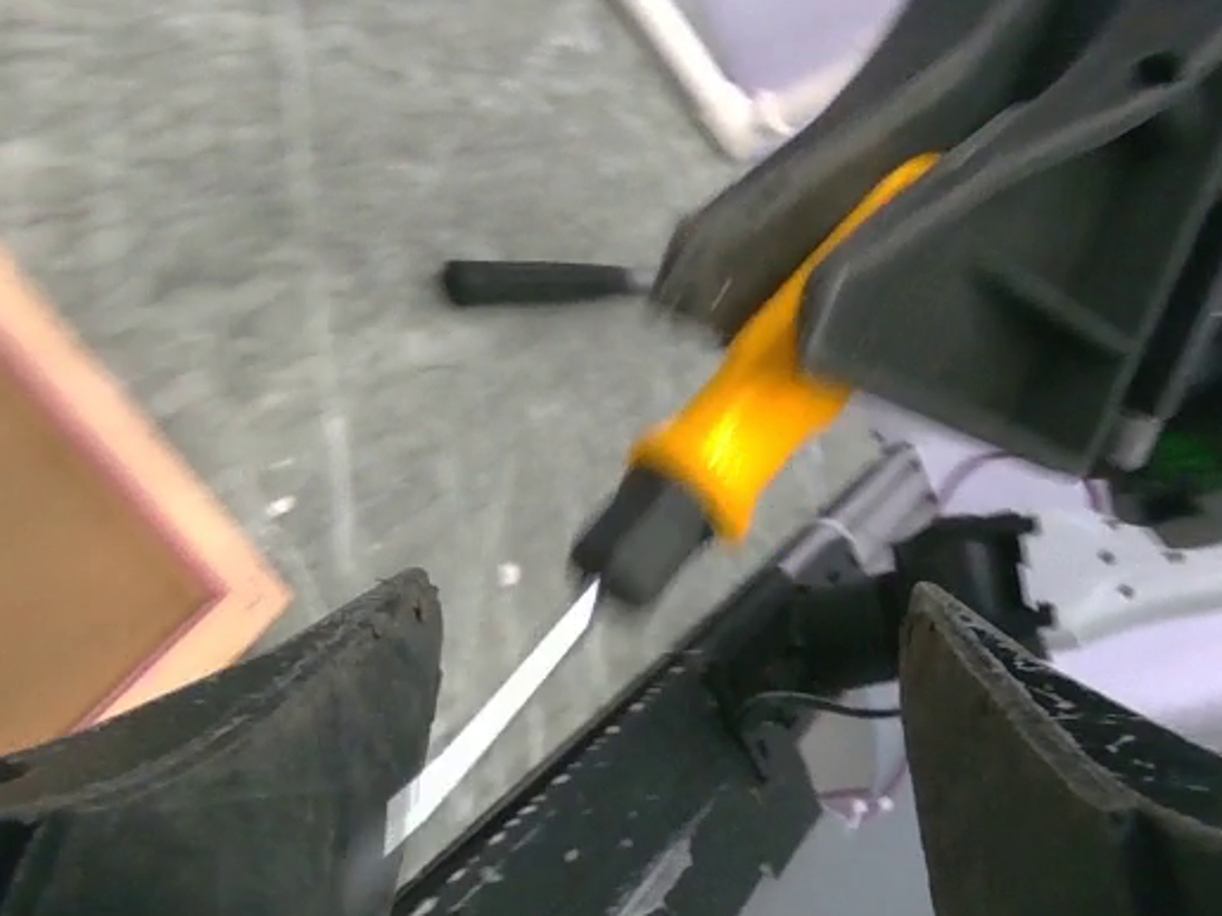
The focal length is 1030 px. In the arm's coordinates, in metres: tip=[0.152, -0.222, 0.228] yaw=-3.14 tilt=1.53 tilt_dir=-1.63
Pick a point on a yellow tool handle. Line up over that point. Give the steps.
Yellow tool handle: pixel (762, 409)
Spot straight below the gripper: (4, 819)
Error right in the image ≈ -0.019 m (measured parallel to the ground, though from here the point appears right of the landing spot)
Error up in the image ≈ 0.010 m
Image right, in the arm's axes = (cos(yaw), sin(yaw)) = (cos(-3.14), sin(-3.14)) = (-1.000, -0.002)
Image up, in the arm's axes = (-sin(yaw), cos(yaw)) = (0.002, -1.000)
Move = error right * image right + error up * image up = -0.019 * (-1.000, -0.002) + 0.010 * (0.002, -1.000) = (0.019, -0.010) m
Goal = tip + move = (0.152, -0.222) + (0.019, -0.010) = (0.171, -0.232) m
Length of the move = sqrt(0.019^2 + (-0.010)^2) = 0.021 m
Lined up to begin with (within 0.02 m)? 0.021 >= 0.02, so no
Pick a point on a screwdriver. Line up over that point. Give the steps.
Screwdriver: pixel (713, 456)
Spot straight below the gripper: (4, 819)
Error right in the image ≈ -0.022 m (measured parallel to the ground, though from here the point appears right of the landing spot)
Error up in the image ≈ 0.003 m
Image right, in the arm's axes = (cos(yaw), sin(yaw)) = (cos(-3.14), sin(-3.14)) = (-1.000, -0.002)
Image up, in the arm's axes = (-sin(yaw), cos(yaw)) = (0.002, -1.000)
Move = error right * image right + error up * image up = -0.022 * (-1.000, -0.002) + 0.003 * (0.002, -1.000) = (0.022, -0.003) m
Goal = tip + move = (0.152, -0.222) + (0.022, -0.003) = (0.174, -0.225) m
Length of the move = sqrt(0.022^2 + (-0.003)^2) = 0.022 m
Lined up to begin with (within 0.02 m)? 0.022 >= 0.02, so no
